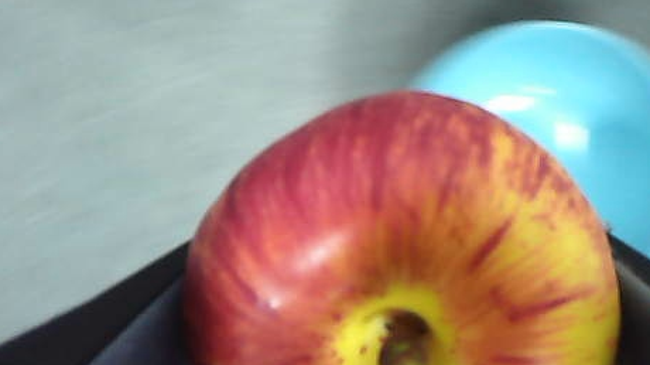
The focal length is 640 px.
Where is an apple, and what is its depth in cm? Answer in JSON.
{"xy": [403, 256], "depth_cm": 8.9}
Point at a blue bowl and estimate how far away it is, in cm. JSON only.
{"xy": [578, 87], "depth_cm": 27.9}
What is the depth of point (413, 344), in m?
0.092
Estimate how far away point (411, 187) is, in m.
0.090
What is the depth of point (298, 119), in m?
0.291
